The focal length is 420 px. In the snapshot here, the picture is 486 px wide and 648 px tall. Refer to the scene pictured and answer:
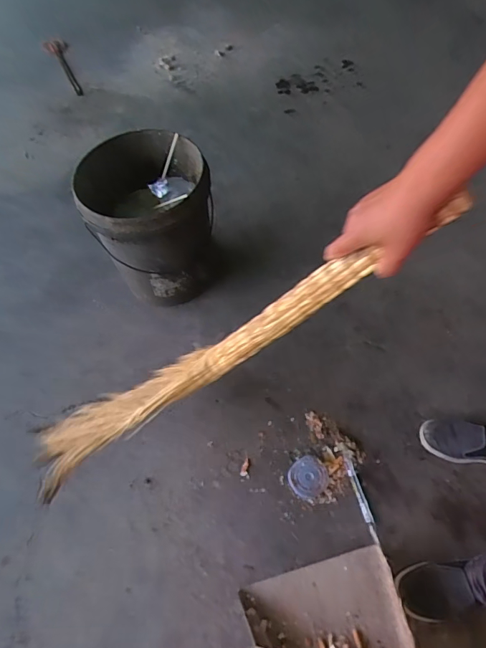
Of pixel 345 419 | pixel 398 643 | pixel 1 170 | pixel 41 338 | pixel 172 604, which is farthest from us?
pixel 1 170

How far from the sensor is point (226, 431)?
104.5cm

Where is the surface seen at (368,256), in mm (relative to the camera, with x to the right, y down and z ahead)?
(144, -77, 486)

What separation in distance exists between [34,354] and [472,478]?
44.90 inches

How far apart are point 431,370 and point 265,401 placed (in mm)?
452

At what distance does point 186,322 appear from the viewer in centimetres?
123.6

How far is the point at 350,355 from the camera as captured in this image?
1.14m

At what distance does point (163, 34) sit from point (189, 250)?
5.821 feet

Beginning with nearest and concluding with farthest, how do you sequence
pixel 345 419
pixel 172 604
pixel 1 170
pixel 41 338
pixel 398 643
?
pixel 398 643 → pixel 172 604 → pixel 345 419 → pixel 41 338 → pixel 1 170

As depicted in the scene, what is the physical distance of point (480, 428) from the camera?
36.75 inches

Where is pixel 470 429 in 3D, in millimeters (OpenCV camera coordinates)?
(505, 235, 942)

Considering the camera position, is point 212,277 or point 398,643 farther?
point 212,277

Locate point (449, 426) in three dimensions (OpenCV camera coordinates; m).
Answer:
(0.471, 0.234, 0.967)

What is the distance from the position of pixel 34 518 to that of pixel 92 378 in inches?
13.76

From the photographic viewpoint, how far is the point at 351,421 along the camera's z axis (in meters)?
1.05

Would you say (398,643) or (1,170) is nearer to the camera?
(398,643)

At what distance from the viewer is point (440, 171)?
0.38m

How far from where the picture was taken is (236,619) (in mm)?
849

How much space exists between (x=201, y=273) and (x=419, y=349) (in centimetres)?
62.9

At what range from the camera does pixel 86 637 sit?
85.4cm

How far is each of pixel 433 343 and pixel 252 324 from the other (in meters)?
0.74

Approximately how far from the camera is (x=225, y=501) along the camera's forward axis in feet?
3.14
